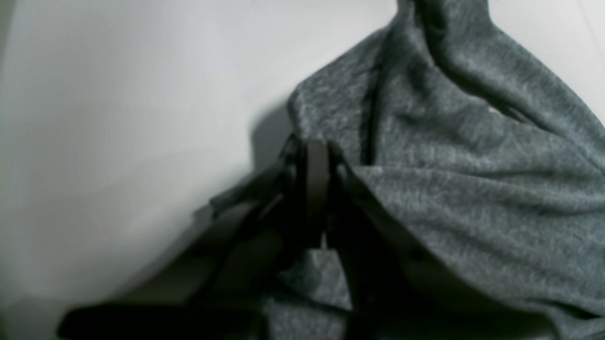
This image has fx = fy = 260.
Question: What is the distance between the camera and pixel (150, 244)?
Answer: Approximately 11.6 centimetres.

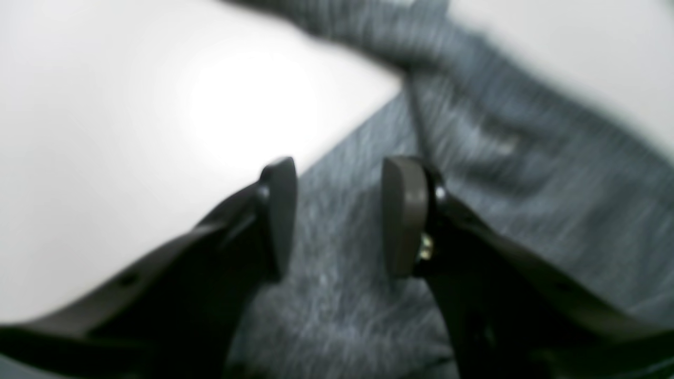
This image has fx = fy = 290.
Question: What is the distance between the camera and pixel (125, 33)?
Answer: Approximately 10.6 centimetres.

